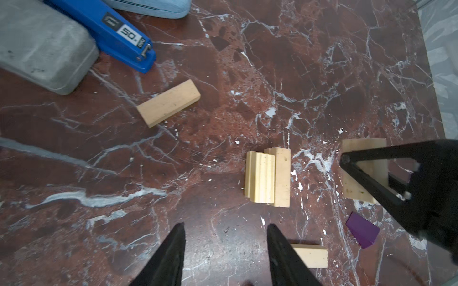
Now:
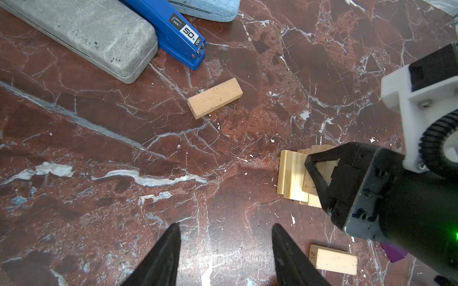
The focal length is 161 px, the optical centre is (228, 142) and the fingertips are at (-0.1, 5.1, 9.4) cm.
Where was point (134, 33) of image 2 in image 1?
[60, 37]
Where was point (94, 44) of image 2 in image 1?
[8, 53]
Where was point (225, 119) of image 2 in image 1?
[184, 124]
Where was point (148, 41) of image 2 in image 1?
[80, 45]
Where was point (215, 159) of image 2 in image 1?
[174, 169]
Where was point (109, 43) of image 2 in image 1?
[27, 51]
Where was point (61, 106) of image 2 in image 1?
out of view
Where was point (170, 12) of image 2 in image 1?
[102, 12]
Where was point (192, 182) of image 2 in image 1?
[149, 197]
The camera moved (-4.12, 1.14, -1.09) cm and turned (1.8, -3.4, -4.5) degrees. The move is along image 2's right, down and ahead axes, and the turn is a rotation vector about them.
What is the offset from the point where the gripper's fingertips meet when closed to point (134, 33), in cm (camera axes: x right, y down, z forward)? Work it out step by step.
In image 1: (60, 37)
Lens distortion: small
Corrected for the turn = (60, 37) rotated by (-1.8, 3.4, 4.5) degrees = (90, 38)
Shift in x = 90 - 134 = -44 px
Pixels from centre = 90 - 228 = -138 px
Depth = (focal length * move right - pixels from centre * move ahead) / shift = (161 * (-4.12) - (-138) * (-1.09)) / (-44) = (-663.32 - 150.42) / (-44) = -813.74 / (-44) = 18.5 cm
Right of the camera ≈ -10.8 cm
Down from the camera ≈ -11.8 cm
Offset = (right, down, depth) - fingertips = (-10.8, -11.8, 18.5) - (-0.1, 5.1, 9.4) = (-10.7, -16.9, 9.1) cm
Between the fingers? no
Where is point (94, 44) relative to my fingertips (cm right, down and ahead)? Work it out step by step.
In image 1: (8, 53)
Lens distortion: small
Corrected for the turn = (8, 53) rotated by (-1.8, 3.4, 4.5) degrees = (43, 51)
Shift in x = 43 - 94 = -51 px
Pixels from centre = 43 - 228 = -185 px
Depth = (focal length * move right - pixels from centre * move ahead) / shift = (161 * (-4.12) - (-185) * (-1.09)) / (-51) = (-663.32 - 201.65) / (-51) = -864.97 / (-51) = 17.0 cm
Right of the camera ≈ -14.1 cm
Down from the camera ≈ -9.7 cm
Offset = (right, down, depth) - fingertips = (-14.1, -9.7, 17.0) - (-0.1, 5.1, 9.4) = (-14.0, -14.8, 7.6) cm
Between the fingers? no
